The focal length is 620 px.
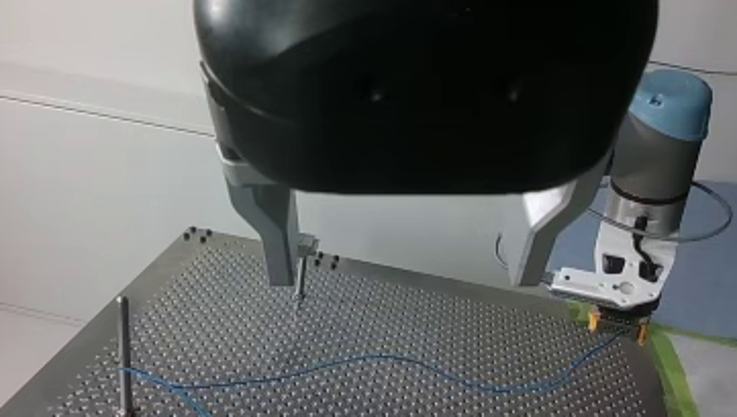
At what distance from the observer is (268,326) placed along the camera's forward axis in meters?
0.90

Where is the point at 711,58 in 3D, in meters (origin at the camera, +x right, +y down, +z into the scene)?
(0.840, -0.367, 1.561)

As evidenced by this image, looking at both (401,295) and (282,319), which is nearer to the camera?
(282,319)

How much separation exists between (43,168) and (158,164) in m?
0.34

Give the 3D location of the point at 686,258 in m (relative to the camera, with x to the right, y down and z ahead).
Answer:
(0.627, 0.099, 1.235)

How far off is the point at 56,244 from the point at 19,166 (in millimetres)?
240

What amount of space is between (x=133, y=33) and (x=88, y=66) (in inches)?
7.24

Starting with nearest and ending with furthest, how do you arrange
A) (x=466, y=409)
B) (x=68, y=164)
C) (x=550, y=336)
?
(x=466, y=409)
(x=550, y=336)
(x=68, y=164)

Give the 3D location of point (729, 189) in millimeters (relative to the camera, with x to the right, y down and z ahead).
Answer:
(868, -46, 1516)

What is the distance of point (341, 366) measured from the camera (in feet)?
2.74

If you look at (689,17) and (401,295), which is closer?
(401,295)

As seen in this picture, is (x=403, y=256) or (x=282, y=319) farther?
(x=403, y=256)

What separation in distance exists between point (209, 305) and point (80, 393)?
0.784 ft

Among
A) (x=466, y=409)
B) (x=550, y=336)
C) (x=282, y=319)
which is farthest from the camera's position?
(x=550, y=336)

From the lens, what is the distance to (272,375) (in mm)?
797

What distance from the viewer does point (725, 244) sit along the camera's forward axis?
50.43 inches

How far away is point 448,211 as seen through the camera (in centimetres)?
154.1

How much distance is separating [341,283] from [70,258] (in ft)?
3.68

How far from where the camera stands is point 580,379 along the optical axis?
88.7 cm

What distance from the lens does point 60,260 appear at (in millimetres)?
1807

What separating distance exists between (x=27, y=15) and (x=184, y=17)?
47.4cm

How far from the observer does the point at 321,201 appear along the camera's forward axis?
159.3 cm

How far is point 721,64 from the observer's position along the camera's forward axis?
1563 millimetres
